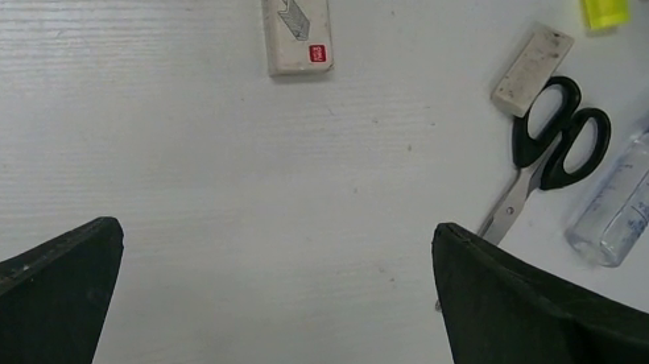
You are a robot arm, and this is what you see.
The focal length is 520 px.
Which side, right or left, should the arm veer to deliberately nudge the eraser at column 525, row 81?
right
For a grab at the centre of this view, which way would the grab be too far relative to the eraser, left or right?
left
